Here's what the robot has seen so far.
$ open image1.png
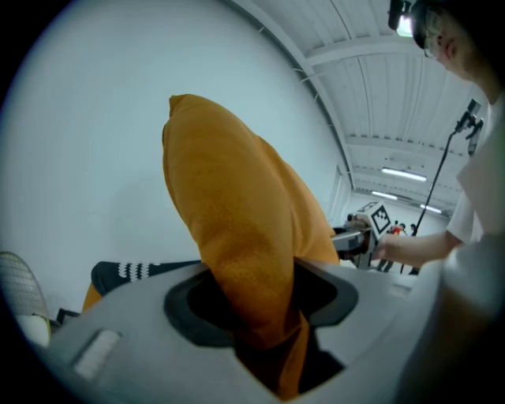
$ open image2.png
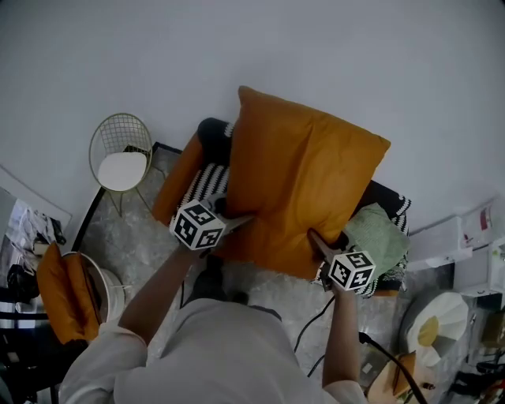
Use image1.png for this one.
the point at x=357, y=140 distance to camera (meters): 2.0
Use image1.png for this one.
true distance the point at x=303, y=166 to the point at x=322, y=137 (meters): 0.9
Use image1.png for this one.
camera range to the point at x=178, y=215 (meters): 0.7
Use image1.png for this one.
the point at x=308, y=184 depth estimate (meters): 1.8
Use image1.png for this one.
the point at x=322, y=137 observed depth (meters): 1.8
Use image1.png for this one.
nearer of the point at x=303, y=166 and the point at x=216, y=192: point at x=216, y=192
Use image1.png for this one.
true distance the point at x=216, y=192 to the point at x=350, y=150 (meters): 3.9
